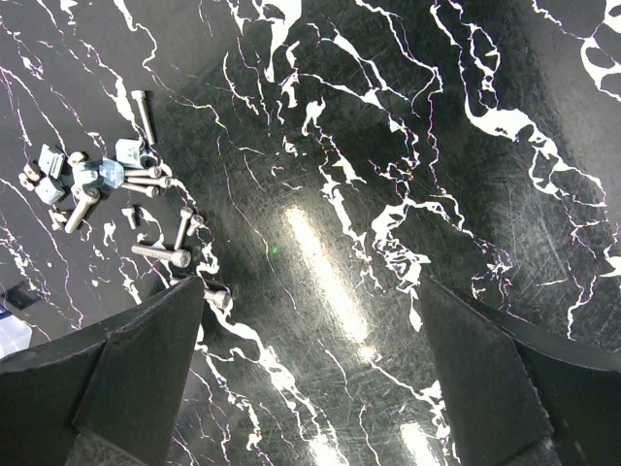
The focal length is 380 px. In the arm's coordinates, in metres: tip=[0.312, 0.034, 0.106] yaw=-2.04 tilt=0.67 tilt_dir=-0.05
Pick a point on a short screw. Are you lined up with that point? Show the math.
Short screw: pixel (149, 191)
Spot straight below the gripper: (358, 228)
Offset right in the image ≈ -0.147 m
Offset up in the image ≈ 0.020 m
Image right, in the arm's axes = (cos(yaw), sin(yaw)) = (cos(-2.04), sin(-2.04)) = (-0.452, -0.892)
Image up, in the arm's axes = (-sin(yaw), cos(yaw)) = (0.892, -0.452)
Move = offset right · image right + offset up · image up = -0.147 · (-0.452, -0.892) + 0.020 · (0.892, -0.452) = (0.084, 0.122) m
New position = tip + move = (0.312, 0.034) + (0.084, 0.122) = (0.396, 0.156) m
Length of the move = √(0.084² + 0.122²) = 0.148 m
Lined up (within 0.02 m)? 0.148 ≥ 0.02, so no
